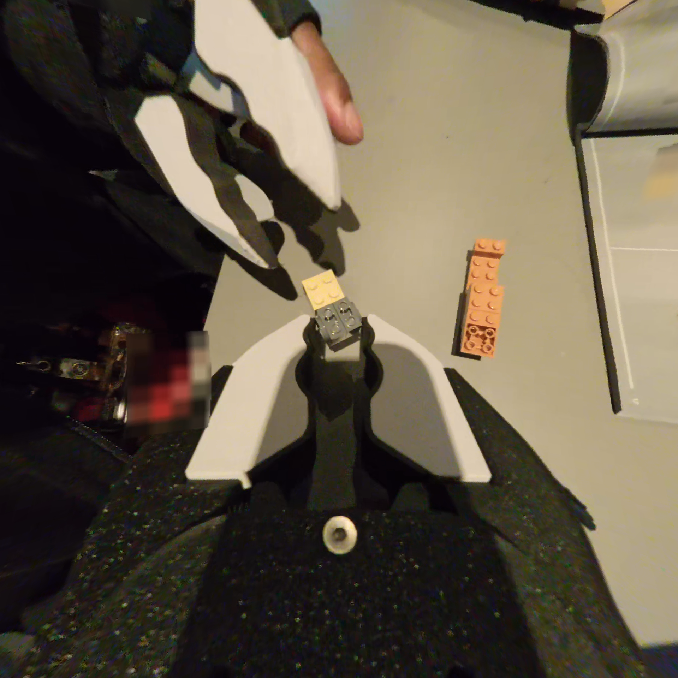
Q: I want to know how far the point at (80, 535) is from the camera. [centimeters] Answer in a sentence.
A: Seen from the camera, the point at (80, 535) lies at a depth of 17.5 centimetres.
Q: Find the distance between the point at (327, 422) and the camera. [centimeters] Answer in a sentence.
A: Seen from the camera, the point at (327, 422) lies at a depth of 16.3 centimetres.
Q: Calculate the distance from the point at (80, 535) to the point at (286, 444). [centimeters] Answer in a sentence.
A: Taking depth into account, the point at (80, 535) and the point at (286, 444) are 20.4 centimetres apart.
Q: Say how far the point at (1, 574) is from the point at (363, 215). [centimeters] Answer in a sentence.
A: The direct distance between the point at (1, 574) and the point at (363, 215) works out to 28.8 centimetres.
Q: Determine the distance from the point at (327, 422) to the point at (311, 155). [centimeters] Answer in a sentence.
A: The actual distance between the point at (327, 422) and the point at (311, 155) is close to 13.0 centimetres.
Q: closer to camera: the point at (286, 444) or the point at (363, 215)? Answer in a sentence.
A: The point at (286, 444) and the point at (363, 215) differ in depth, and the closer of them is the point at (286, 444).
